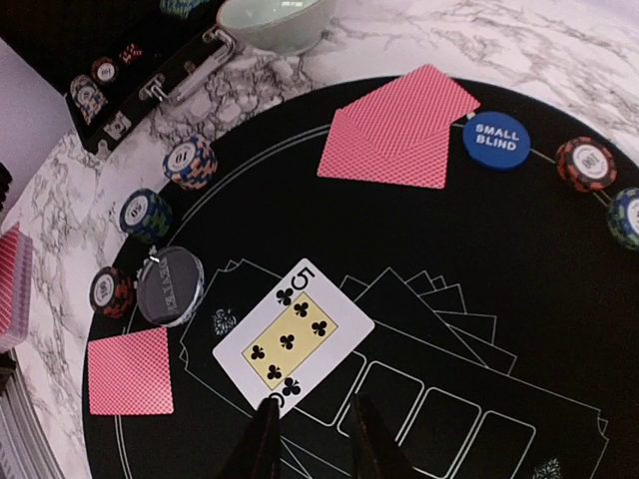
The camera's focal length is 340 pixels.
Which of the surface at 482,381 or the surface at 426,305 is the shorter distance from the camera?
the surface at 482,381

Checking: how far is the matt black mat seen at 539,239 from my camera right now? (in cm) Round it.
18 centimetres

Judging from the image, how far is the matt black mat seen at 539,239 from the surface at 138,221? (in cm) Round it.
28 centimetres

Find the distance between the surface at 477,52 and the surface at 223,161. (in cm) Round it.
24 centimetres

How far apart are the surface at 318,84 and the surface at 110,366 in real space, point to point? (in cm) Round it.
29 centimetres

Let me know the depth of the surface at 223,161. (in cm) Round it.
27 centimetres

